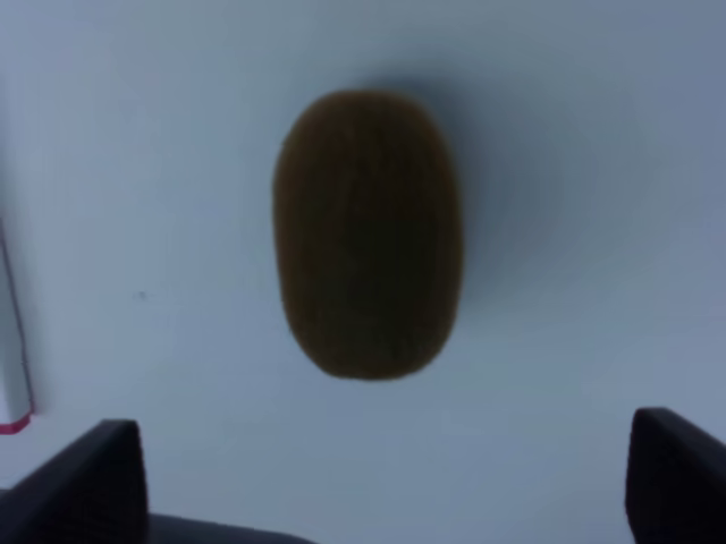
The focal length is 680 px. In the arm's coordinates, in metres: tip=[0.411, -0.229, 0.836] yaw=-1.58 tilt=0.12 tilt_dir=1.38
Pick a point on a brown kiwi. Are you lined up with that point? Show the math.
Brown kiwi: at (369, 232)
Going straight down, the gripper lands at: (407, 301)
Error right in the picture ≈ -0.010 m
Error up in the picture ≈ 0.018 m
Picture right, in the arm's axes = (cos(yaw), sin(yaw)) = (cos(-1.58), sin(-1.58)) = (-0.009, -1.000)
Picture up, in the arm's axes = (-sin(yaw), cos(yaw)) = (1.000, -0.009)
Move = error right * picture right + error up * picture up = -0.010 * (-0.009, -1.000) + 0.018 * (1.000, -0.009) = (0.018, 0.010) m
New position = tip + move = (0.411, -0.229) + (0.018, 0.010) = (0.429, -0.219) m
Distance to move = sqrt(0.018^2 + 0.010^2) = 0.021 m
Lined up (within 0.02 m)? 0.021 >= 0.02, so no
